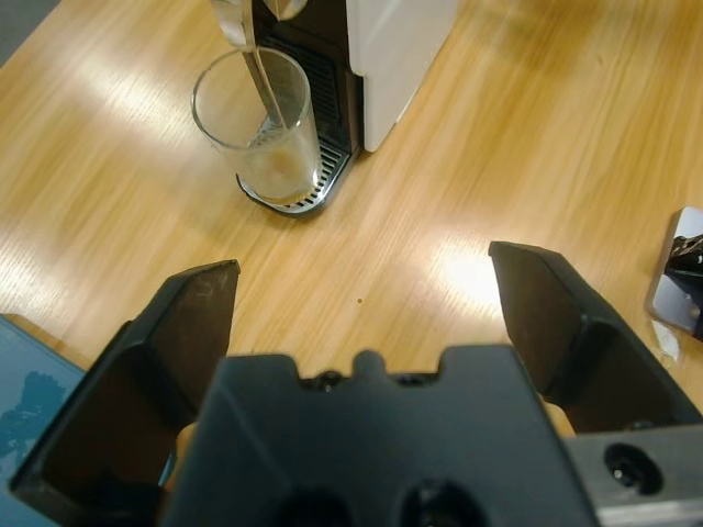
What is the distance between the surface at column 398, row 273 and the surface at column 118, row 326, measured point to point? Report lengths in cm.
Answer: 24.4 centimeters
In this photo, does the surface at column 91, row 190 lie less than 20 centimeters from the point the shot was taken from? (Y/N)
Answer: N
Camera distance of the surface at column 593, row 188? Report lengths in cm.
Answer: 30.1 centimeters
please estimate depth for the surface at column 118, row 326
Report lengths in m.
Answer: 0.277 meters
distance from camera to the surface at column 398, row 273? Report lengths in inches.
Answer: 11.2 inches
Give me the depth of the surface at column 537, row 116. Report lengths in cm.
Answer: 31.6 centimeters
